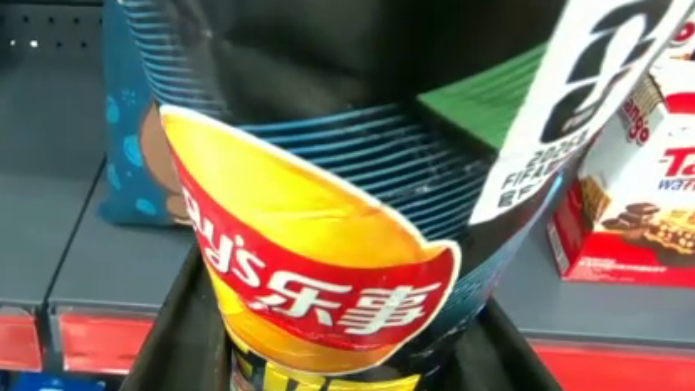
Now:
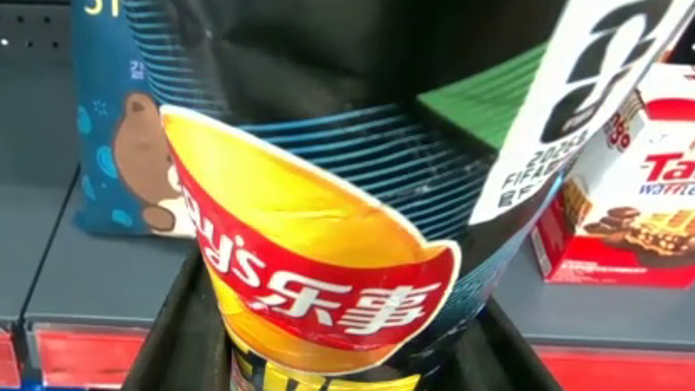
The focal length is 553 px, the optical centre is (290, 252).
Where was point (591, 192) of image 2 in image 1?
[610, 187]
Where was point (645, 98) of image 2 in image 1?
[664, 92]
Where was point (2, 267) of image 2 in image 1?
[28, 254]
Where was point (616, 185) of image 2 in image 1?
[635, 180]
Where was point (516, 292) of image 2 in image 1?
[534, 289]
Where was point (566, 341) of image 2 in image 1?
[584, 338]
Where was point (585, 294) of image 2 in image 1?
[602, 292]
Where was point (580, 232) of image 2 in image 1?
[598, 228]
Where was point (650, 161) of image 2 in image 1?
[669, 156]
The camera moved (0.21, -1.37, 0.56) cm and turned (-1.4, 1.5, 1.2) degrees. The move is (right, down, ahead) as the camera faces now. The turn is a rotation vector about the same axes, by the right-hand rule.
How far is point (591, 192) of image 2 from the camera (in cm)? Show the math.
Same point in image 1: (610, 187)
Lens distortion: small
With the camera's turn undone = (610, 187) rotated by (1.4, -1.5, -1.2) degrees = (590, 168)
Shift in y = 168 - 192 = -24 px
Pixels from centre = 168 - 252 = -84 px
Depth = (focal length * move down - pixels from centre * move ahead) / shift = (553 * (-1.37) - (-84) * 0.56) / (-24) = (-757.61 - (-47.04)) / (-24) = -710.57 / (-24) = 29.6 cm
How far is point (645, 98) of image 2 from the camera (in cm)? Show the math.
Same point in image 1: (664, 92)
Lens distortion: small
With the camera's turn undone = (664, 92) rotated by (1.4, -1.5, -1.2) degrees = (642, 73)
Shift in y = 73 - 98 = -25 px
Pixels from centre = 73 - 252 = -179 px
Depth = (focal length * move down - pixels from centre * move ahead) / shift = (553 * (-1.37) - (-179) * 0.56) / (-25) = (-757.61 - (-100.24)) / (-25) = -657.37 / (-25) = 26.3 cm
